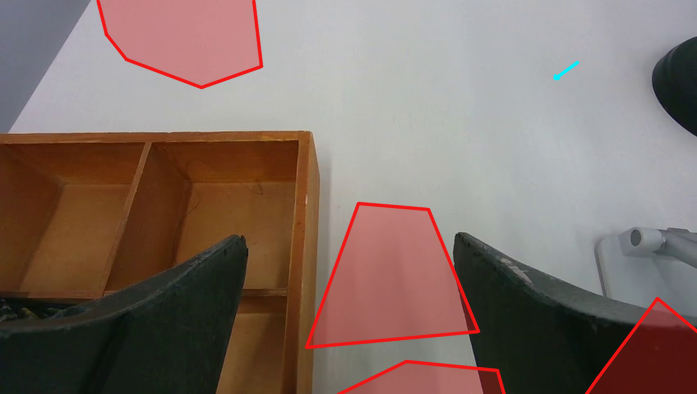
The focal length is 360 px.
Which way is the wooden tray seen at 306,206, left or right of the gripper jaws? Left.
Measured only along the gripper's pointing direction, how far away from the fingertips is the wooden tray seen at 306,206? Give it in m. 0.027 metres.
